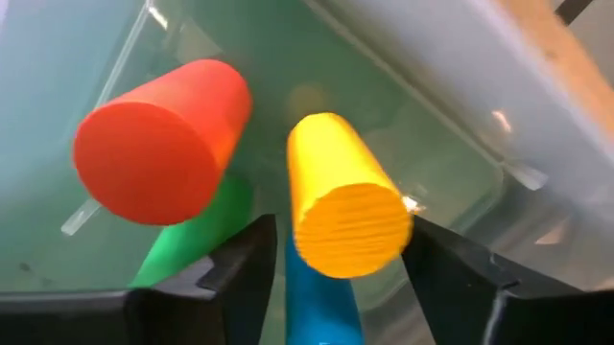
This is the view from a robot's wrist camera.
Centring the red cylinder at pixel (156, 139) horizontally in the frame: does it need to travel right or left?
Right
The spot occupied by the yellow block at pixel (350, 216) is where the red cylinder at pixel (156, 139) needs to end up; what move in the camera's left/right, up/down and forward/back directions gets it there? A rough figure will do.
Right by 40 mm; down by 16 mm; forward by 8 mm
